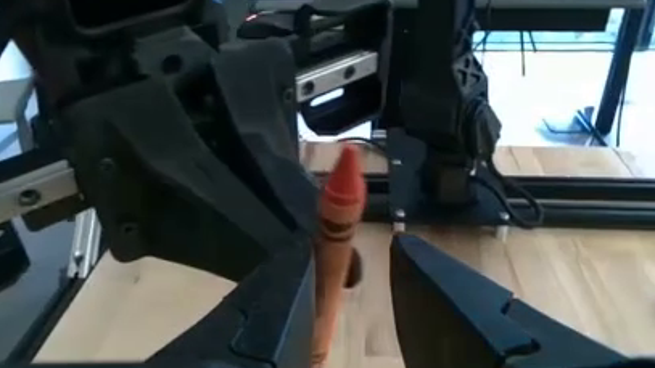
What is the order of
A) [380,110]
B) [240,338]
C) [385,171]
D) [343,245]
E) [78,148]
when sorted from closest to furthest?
1. [240,338]
2. [343,245]
3. [78,148]
4. [380,110]
5. [385,171]

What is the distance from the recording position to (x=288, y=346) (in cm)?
6.6

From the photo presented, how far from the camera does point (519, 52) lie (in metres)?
3.276

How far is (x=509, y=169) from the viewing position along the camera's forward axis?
0.657 metres

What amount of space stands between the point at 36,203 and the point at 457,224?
46.9 cm

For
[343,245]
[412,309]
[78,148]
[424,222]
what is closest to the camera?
[412,309]

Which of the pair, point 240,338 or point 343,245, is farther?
point 343,245

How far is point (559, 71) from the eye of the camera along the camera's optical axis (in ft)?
10.354

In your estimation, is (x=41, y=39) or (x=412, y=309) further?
(x=41, y=39)

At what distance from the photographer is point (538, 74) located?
311.8 cm

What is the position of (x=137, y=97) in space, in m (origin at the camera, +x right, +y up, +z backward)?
(-0.053, 0.024, -0.142)

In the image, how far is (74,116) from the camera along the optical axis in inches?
5.34

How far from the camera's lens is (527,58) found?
3310 millimetres

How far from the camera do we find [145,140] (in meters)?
0.139

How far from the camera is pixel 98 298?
1.596ft

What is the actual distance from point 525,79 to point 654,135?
2.469 feet

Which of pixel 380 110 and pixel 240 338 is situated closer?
pixel 240 338

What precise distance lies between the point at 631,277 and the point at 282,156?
0.473m

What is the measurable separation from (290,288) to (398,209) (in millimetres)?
493

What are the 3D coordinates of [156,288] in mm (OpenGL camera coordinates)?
(-164, -100, -496)

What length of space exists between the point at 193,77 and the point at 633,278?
486 mm

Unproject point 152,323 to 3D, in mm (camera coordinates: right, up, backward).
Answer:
(-155, -123, -459)

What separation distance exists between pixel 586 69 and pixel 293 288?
353.3 centimetres
